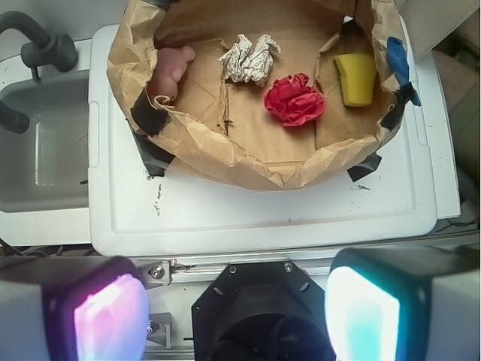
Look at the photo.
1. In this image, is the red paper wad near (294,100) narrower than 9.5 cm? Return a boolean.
True
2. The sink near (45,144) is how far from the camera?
The camera is 37.5 cm from the sink near (45,144).
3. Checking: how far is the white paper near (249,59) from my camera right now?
About 25.6 cm from the camera.
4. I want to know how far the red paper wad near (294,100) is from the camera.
24.8 cm, roughly.
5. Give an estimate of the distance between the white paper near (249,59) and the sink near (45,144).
Roughly 34.1 cm.
